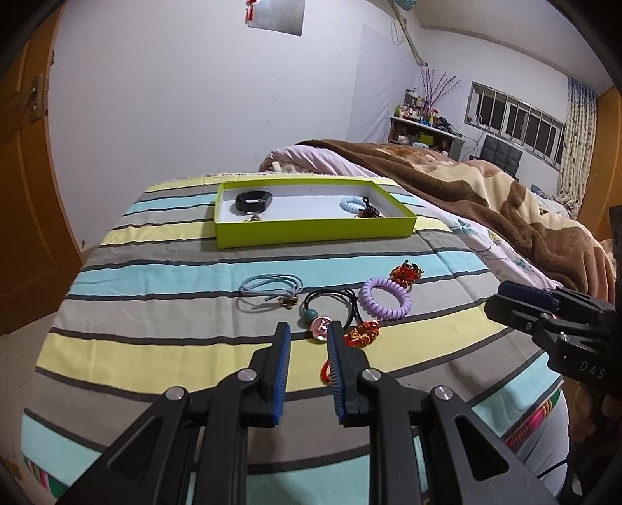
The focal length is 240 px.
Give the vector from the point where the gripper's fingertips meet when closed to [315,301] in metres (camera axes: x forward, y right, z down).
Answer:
(0.094, 0.008, -0.002)

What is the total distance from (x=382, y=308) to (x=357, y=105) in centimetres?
204.7

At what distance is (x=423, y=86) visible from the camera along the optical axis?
1857 mm

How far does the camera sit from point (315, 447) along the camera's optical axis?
4.70 inches

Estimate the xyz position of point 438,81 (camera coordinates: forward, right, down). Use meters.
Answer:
(1.713, 1.427, -2.018)

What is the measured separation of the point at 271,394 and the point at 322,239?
0.25m

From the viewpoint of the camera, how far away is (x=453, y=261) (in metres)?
0.30

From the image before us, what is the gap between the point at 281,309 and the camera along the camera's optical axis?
0.21 metres

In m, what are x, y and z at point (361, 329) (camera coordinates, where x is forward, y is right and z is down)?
(0.194, 0.045, 0.053)

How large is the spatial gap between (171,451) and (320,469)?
0.368ft

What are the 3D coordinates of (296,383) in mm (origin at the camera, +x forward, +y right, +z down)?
(157, -8, 84)

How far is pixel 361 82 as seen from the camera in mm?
1532

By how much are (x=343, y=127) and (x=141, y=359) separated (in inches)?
79.67

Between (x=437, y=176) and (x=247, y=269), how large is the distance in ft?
2.63

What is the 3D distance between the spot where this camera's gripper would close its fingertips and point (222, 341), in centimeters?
8.7

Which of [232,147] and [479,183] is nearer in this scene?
[479,183]

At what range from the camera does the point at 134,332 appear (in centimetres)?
16.6

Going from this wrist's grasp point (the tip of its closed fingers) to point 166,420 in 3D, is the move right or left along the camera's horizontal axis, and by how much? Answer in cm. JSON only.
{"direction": "left", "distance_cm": 3.9}

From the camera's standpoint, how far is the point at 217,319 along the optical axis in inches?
7.63

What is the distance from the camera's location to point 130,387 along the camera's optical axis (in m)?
0.13

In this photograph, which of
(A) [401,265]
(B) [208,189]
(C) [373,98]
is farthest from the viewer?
(C) [373,98]

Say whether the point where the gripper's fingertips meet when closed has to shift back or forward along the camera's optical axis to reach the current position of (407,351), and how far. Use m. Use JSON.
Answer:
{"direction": "forward", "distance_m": 0.055}

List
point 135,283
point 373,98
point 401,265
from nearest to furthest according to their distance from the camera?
1. point 135,283
2. point 401,265
3. point 373,98

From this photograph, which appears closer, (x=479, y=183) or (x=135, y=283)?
(x=135, y=283)

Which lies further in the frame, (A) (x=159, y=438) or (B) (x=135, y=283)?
(B) (x=135, y=283)

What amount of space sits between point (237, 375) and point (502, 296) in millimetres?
165

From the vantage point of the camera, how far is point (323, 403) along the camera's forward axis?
0.478 ft
